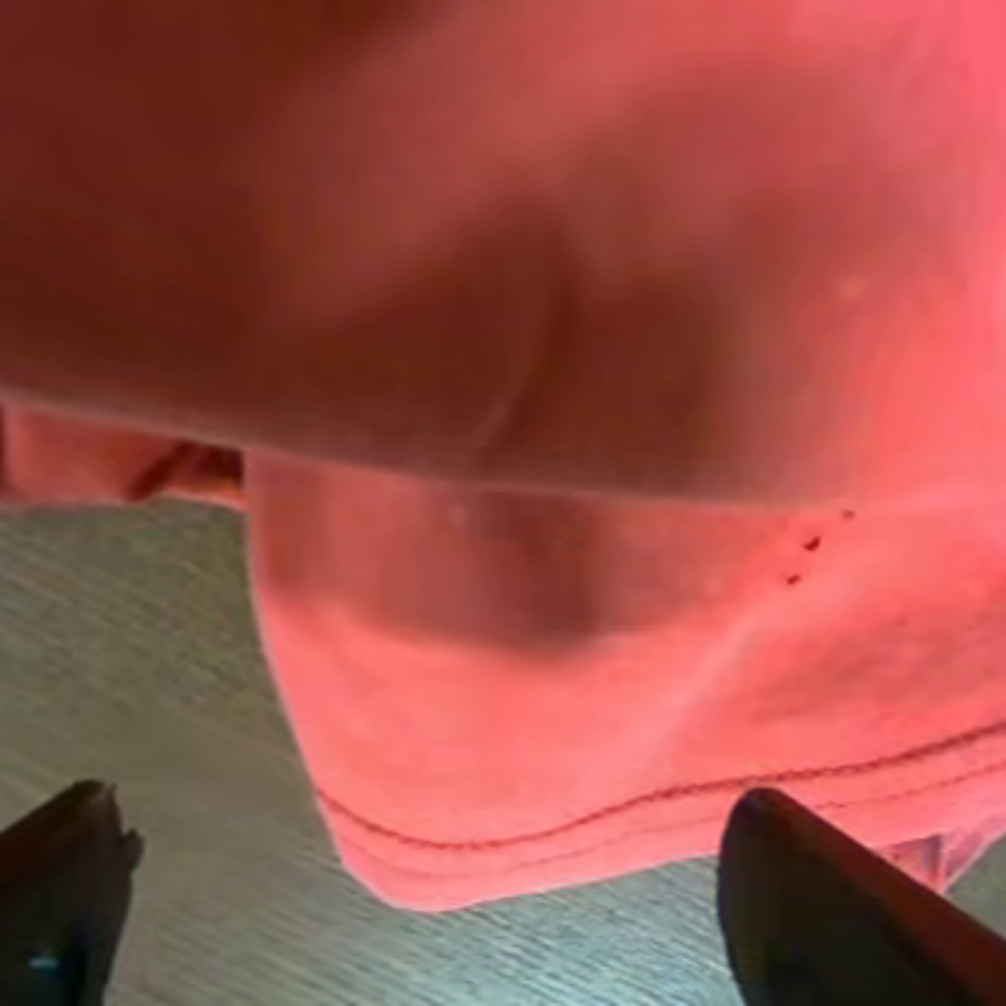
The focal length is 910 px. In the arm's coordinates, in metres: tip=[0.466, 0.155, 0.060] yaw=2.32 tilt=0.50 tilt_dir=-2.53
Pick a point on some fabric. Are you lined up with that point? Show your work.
Fabric: pixel (663, 476)
Spot straight below the gripper: (399, 733)
Error right in the picture ≈ 0.044 m
Error up in the picture ≈ 0.043 m
Picture right, in the arm's axes = (cos(yaw), sin(yaw)) = (cos(2.32), sin(2.32)) = (-0.681, 0.732)
Picture up, in the arm's axes = (-sin(yaw), cos(yaw)) = (-0.732, -0.681)
Move = error right × picture right + error up × picture up = 0.044 × (-0.681, 0.732) + 0.043 × (-0.732, -0.681) = (-0.061, 0.003) m
New position = tip + move = (0.466, 0.155) + (-0.061, 0.003) = (0.405, 0.158) m
Distance to move = √((-0.061)² + 0.003²) = 0.061 m
Lined up (within 0.02 m)? 0.061 ≥ 0.02, so no
